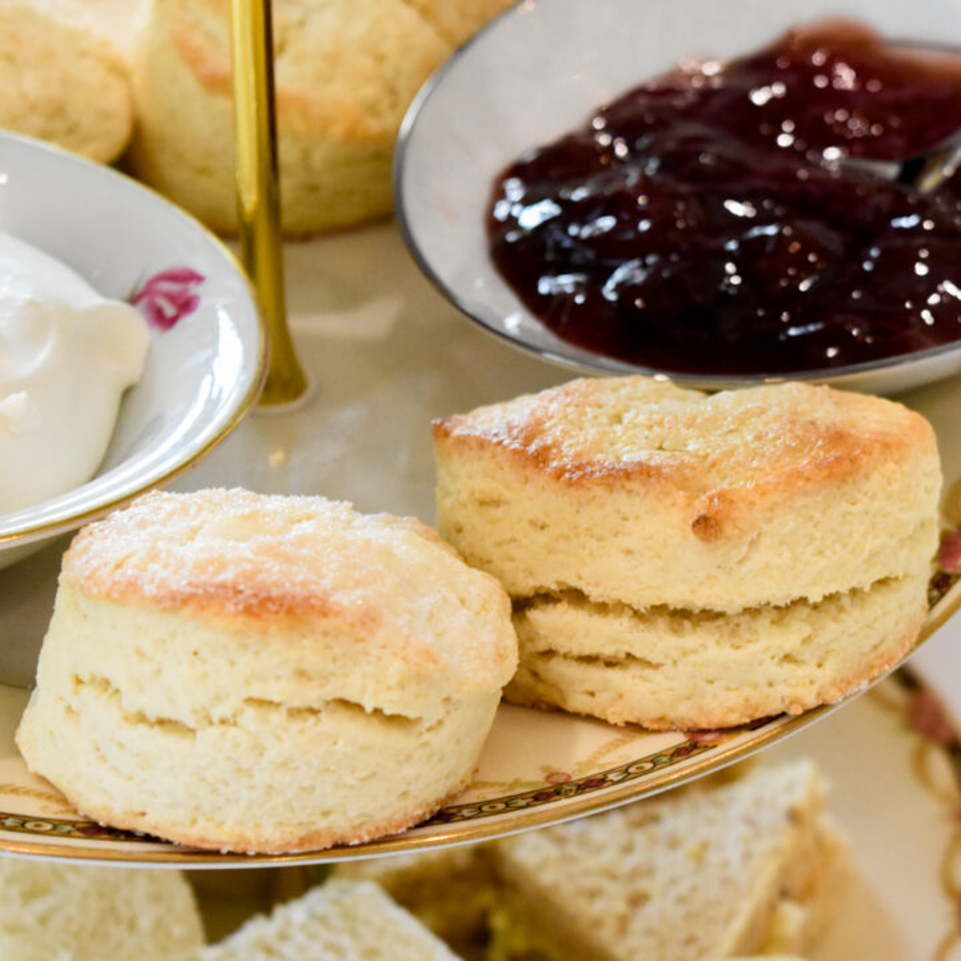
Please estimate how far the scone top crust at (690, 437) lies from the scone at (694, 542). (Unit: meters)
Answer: 0.018
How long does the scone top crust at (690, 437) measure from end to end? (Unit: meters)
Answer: 0.063
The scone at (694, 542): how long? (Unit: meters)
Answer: 0.062
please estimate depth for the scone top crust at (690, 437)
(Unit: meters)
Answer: 0.261
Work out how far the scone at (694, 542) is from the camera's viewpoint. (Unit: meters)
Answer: 0.249
